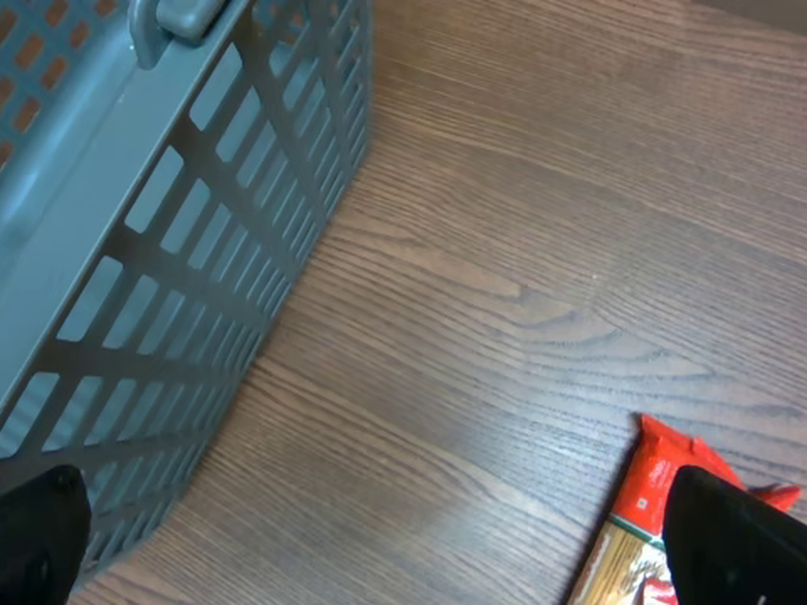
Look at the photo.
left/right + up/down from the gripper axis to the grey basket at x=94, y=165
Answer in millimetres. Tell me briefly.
It's 59 mm to the left and 48 mm up.
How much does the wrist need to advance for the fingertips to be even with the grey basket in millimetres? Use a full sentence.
Along the tool axis, the grey basket sits beyond the tool tip by 48 mm.
